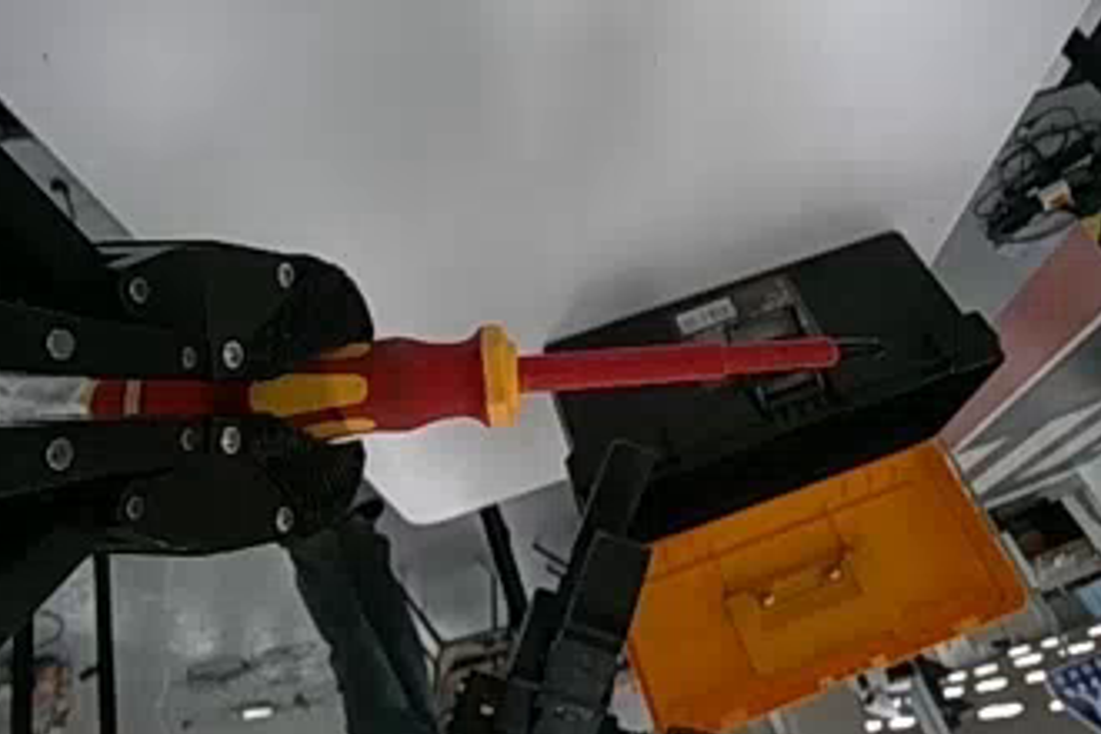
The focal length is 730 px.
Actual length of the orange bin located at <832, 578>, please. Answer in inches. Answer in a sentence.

The object referred to as the orange bin located at <832, 578> is roughly 14.4 in long.

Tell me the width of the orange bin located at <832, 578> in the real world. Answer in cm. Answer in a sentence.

The span of the orange bin located at <832, 578> from edge to edge is 17.4 cm.

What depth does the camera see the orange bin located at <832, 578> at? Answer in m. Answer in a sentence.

From the lens, the orange bin located at <832, 578> is about 0.691 m away.

